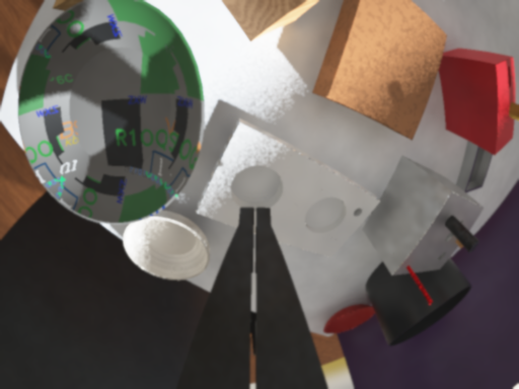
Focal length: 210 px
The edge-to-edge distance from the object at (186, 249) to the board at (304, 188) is 0.01m.
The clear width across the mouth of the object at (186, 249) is 0.08m.
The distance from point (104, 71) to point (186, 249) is 0.18m.
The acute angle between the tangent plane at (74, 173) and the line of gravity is 41 degrees.
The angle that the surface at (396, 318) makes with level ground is 89 degrees.
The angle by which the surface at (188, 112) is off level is 51 degrees.
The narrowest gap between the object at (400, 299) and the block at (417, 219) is 0.01m.
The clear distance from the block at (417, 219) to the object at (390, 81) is 0.03m.
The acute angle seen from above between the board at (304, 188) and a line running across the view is 29 degrees.
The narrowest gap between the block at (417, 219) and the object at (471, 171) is 0.03m.
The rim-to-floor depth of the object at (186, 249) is 0.02m.
